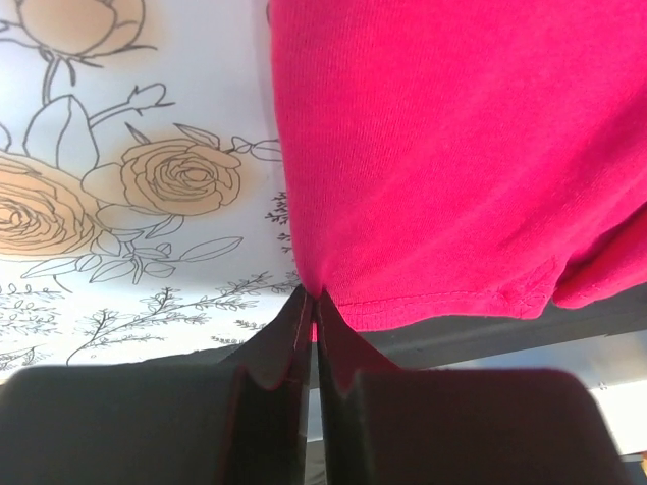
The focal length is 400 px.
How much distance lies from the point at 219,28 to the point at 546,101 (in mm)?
69

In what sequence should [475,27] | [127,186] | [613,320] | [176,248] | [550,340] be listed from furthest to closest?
[550,340] > [613,320] > [176,248] > [127,186] > [475,27]

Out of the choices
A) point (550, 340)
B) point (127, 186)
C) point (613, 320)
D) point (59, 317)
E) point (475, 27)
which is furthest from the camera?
point (550, 340)

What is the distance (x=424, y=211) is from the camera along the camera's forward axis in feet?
0.36

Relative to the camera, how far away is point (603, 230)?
14.0 cm

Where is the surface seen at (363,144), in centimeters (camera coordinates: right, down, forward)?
(0.8, -2.1, 8.6)

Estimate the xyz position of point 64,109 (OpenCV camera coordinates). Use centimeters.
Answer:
(-4.6, -2.4, 7.0)

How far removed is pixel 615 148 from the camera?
3.94 inches

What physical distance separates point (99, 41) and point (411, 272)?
4.44 inches

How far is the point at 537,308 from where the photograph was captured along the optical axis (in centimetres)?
17.6

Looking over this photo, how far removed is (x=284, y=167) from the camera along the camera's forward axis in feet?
0.30

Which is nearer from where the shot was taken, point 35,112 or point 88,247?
point 35,112

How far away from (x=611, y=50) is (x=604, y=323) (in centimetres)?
25.1

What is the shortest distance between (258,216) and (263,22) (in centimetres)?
5.2

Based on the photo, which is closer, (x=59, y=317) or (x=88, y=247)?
(x=88, y=247)

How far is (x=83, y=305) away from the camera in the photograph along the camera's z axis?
0.13 metres

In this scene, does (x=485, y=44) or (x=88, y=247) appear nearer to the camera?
(x=485, y=44)

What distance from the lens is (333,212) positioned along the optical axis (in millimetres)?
103

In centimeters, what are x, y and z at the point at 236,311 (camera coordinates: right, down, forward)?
(-3.4, 2.7, 15.6)

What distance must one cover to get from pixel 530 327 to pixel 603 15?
215mm

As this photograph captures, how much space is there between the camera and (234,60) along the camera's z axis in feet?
0.22

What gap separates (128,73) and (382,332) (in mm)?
176

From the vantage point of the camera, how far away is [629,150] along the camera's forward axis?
3.91 inches
